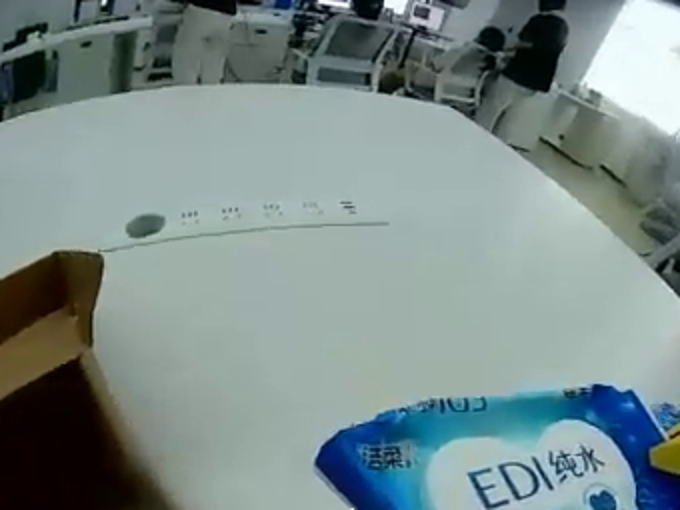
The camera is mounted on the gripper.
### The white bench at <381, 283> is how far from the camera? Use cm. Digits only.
36.0

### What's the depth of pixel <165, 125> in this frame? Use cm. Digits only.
61.0

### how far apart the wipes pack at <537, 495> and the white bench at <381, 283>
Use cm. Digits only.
24.6

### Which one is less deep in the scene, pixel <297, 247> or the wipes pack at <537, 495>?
wipes pack at <537, 495>

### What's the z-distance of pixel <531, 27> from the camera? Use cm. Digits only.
242.2

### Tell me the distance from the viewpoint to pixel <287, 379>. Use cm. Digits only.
26.1

